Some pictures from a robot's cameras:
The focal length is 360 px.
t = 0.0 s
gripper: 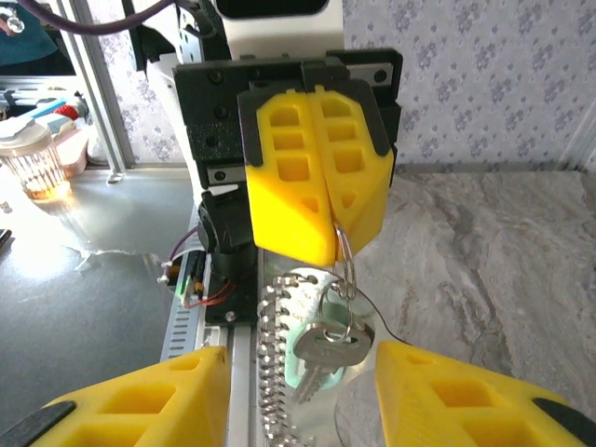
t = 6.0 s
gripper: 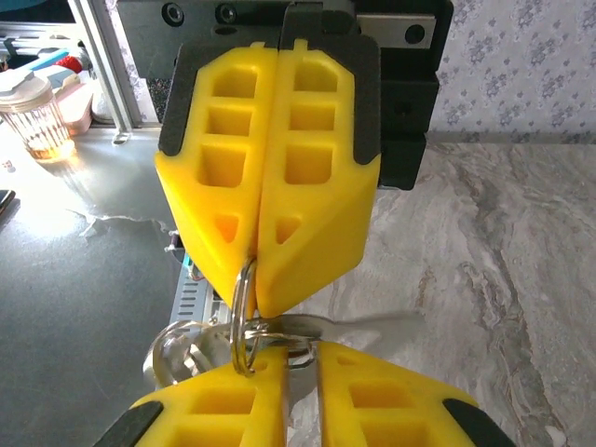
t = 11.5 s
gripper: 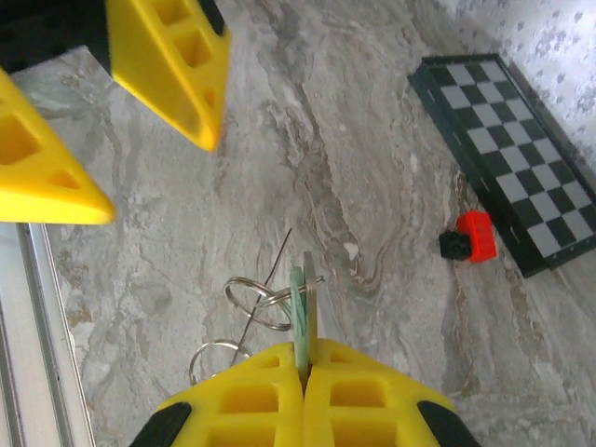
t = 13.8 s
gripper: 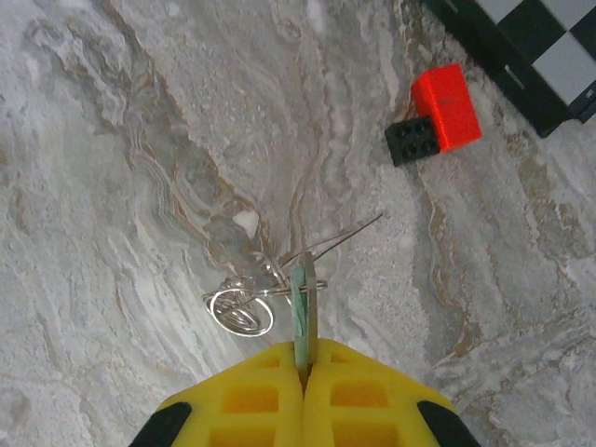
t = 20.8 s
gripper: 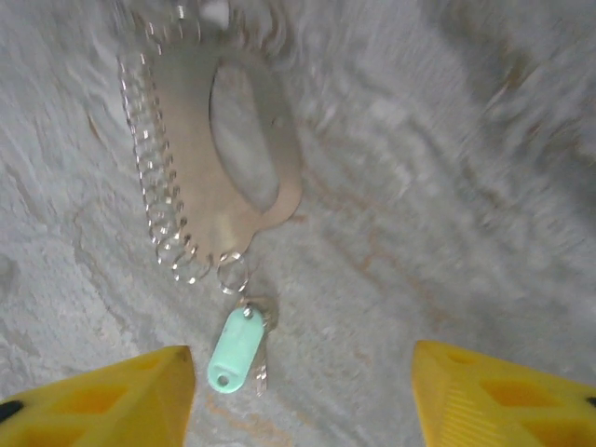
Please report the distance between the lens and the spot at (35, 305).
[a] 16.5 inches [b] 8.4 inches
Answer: b
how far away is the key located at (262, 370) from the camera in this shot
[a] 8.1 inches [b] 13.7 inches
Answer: a
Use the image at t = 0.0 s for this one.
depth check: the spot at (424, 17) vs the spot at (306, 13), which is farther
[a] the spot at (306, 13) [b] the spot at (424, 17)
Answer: b
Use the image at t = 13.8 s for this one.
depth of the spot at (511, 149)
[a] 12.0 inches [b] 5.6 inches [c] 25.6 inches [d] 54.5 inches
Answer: a
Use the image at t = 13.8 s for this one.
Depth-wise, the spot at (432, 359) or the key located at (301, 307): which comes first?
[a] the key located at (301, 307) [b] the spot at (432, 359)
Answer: a
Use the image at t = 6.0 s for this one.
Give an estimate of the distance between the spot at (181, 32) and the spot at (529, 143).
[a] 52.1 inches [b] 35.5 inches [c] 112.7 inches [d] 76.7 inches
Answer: b
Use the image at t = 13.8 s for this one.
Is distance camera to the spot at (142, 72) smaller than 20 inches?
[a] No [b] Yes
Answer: b
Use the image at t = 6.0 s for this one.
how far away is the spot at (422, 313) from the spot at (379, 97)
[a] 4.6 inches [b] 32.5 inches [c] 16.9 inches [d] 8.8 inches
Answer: c
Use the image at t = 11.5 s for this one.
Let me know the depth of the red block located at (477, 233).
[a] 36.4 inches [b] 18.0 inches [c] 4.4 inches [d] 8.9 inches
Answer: b
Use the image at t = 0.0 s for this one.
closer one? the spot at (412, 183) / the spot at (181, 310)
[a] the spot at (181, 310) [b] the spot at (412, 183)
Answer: a
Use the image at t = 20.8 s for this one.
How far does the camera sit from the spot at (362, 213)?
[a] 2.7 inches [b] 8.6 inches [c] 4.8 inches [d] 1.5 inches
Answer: b
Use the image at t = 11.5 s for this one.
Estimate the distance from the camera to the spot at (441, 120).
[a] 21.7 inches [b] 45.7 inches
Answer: a
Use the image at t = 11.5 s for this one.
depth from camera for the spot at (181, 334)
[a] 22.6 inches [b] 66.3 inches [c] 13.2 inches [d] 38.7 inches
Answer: c
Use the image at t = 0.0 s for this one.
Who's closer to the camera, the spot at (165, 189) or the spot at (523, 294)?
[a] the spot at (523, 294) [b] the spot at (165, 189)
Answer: a
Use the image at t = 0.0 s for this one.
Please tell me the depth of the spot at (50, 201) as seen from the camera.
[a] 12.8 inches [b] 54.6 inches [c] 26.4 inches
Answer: c
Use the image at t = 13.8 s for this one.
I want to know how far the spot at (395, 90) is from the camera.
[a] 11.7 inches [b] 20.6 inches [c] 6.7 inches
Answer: a
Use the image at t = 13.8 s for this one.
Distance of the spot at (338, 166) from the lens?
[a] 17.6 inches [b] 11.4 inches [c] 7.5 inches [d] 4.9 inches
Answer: b
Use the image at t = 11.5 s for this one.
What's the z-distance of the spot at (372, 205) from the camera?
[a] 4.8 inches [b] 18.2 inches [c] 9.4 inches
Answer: b
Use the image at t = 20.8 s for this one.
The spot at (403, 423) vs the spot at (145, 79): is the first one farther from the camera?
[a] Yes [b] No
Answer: b
